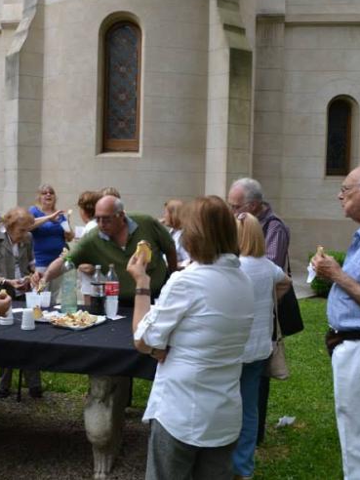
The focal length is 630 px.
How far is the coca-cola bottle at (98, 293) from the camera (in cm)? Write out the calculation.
Opposite edges: (97, 265), (97, 315)
Actual span ≈ 39.0 cm
Span in the image = 315 - 265 = 50 px
Distance = focal length · actual span / span in the image = 630 · 39.0 / 50 = 491.4 cm
